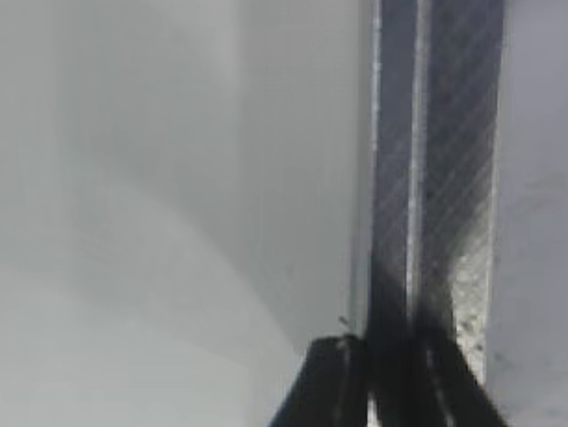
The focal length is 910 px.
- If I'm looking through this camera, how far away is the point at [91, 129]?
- Its depth is about 12.4 cm.
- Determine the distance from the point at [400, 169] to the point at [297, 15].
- About 2.3 cm.
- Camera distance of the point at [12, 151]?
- Approximately 12.5 cm.
